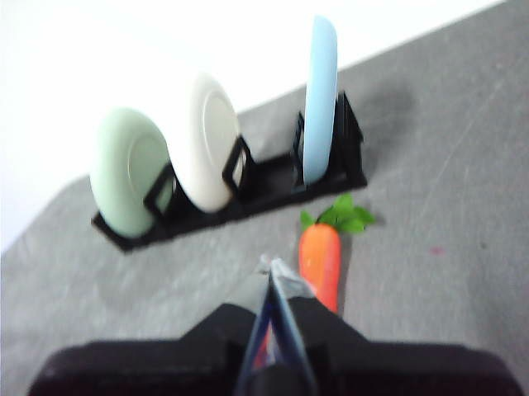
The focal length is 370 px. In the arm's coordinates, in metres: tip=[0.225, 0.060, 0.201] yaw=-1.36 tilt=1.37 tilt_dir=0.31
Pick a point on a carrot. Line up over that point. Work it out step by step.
Carrot: at (320, 262)
Spot straight below the gripper: below the picture
Offset right in the picture ≈ -0.019 m
Offset up in the picture ≈ 0.158 m
Picture right, in the arm's axes = (cos(yaw), sin(yaw)) = (cos(-1.36), sin(-1.36)) = (0.209, -0.978)
Picture up, in the arm's axes = (-sin(yaw), cos(yaw)) = (0.978, 0.209)
Move = offset right × picture right + offset up × picture up = -0.019 × (0.209, -0.978) + 0.158 × (0.978, 0.209) = (0.151, 0.052) m
Goal = tip + move = (0.225, 0.060) + (0.151, 0.052) = (0.376, 0.112) m
Distance to move = √(0.151² + 0.052²) = 0.160 m
Lined up to begin with (within 0.02 m)? 0.160 ≥ 0.02, so no
